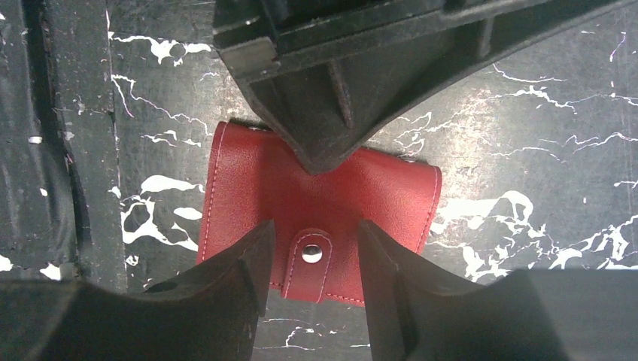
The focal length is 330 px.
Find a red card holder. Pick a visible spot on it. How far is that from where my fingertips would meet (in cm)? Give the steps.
Where the fingertips would meet: at (315, 225), depth: about 14.9 cm
Red card holder: at (379, 188), depth: about 14.7 cm
Ahead = object depth - fingertip depth = 14.7 - 14.9 = -0.2 cm
Right of the fingertips: about 2.9 cm
Down from the fingertips: about -1.7 cm
Distance = sqrt(ahead^2 + right^2 + down^2) = sqrt((-0.2)^2 + 2.9^2 + (-1.7)^2) = 3.4 cm
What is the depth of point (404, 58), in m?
0.092
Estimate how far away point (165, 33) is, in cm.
14.3
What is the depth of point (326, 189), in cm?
14.7
